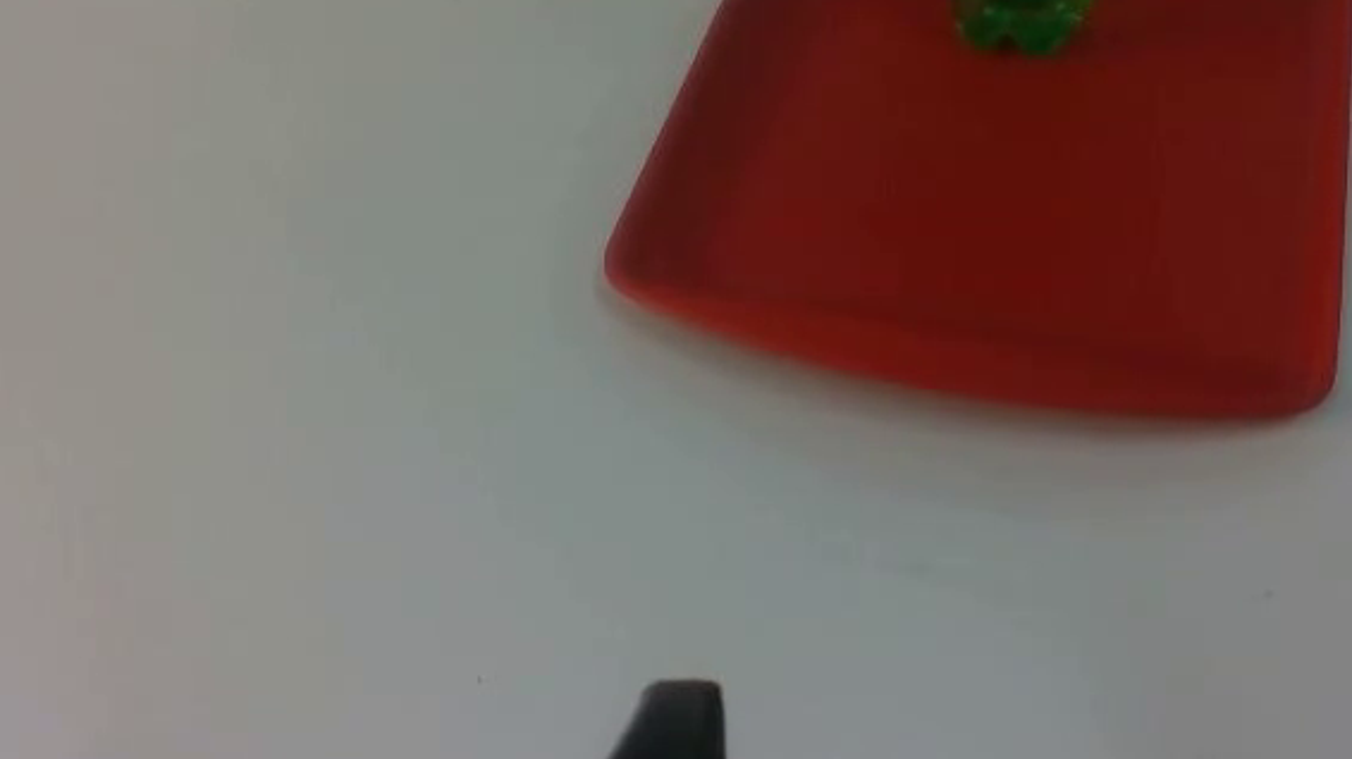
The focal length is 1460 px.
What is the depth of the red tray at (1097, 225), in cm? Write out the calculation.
True size ≈ 25.6 cm
Opposite edges: (693, 66), (1348, 113)
Size in pixels = sqrt((1348 - 693)^2 + (113 - 66)^2) = 657 px
Distance from the camera = focal length * true size / size in pixels = 1460 * 25.6 / 657 = 56.9 cm
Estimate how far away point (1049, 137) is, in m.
0.58
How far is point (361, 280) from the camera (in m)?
0.54
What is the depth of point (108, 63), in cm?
63.2
